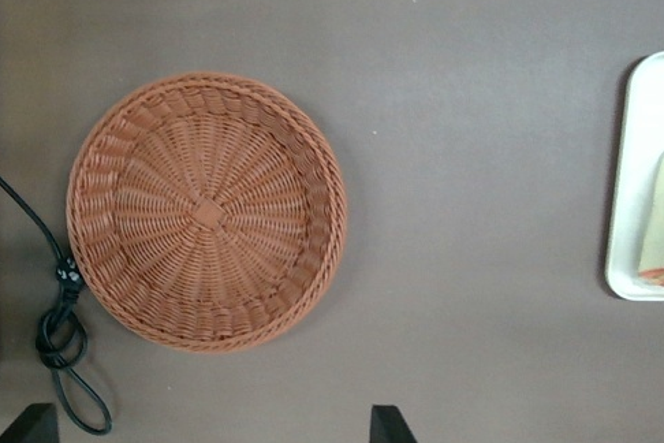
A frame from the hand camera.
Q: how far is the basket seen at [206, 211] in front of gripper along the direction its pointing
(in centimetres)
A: 43.4
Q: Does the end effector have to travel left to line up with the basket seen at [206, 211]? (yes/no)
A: Yes.
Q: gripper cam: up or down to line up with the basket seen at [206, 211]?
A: up
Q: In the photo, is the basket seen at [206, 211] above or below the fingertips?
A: Above.
